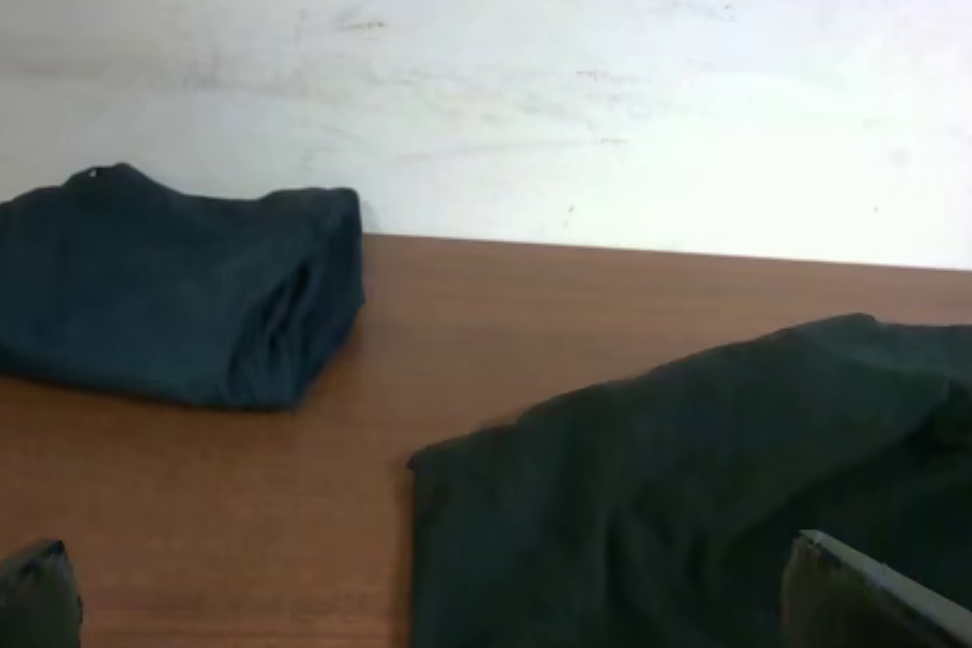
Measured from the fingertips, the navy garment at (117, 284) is 38.0 centimetres away.
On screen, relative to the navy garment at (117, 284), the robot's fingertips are lower.
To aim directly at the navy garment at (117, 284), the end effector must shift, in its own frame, down.
